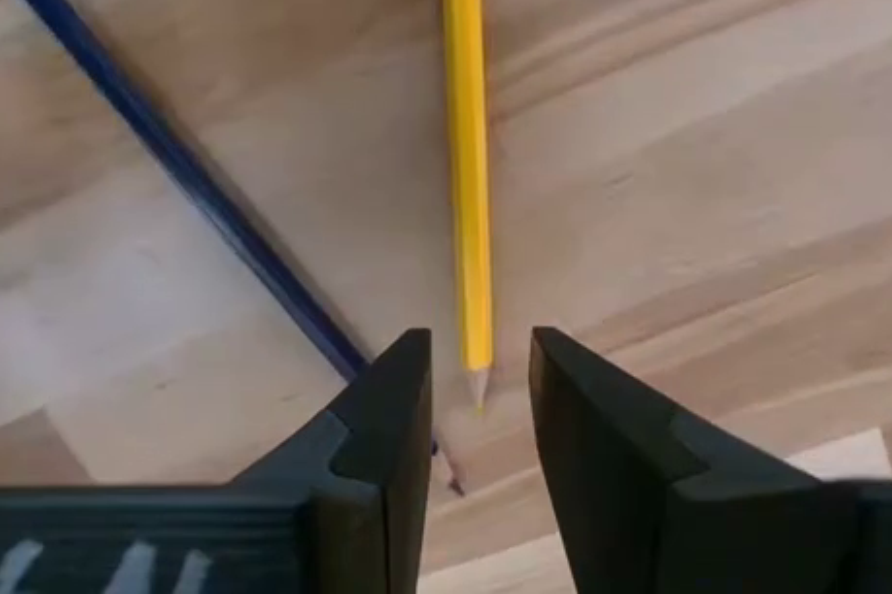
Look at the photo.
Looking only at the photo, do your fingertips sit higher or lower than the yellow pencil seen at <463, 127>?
Lower
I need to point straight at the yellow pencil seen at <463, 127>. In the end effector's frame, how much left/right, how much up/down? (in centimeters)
0.3 left, then 3.2 up
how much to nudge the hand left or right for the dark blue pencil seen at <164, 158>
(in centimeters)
7.0 left
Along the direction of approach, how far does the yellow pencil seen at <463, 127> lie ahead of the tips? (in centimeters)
3.9
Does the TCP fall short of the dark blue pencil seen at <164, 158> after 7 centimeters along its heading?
No
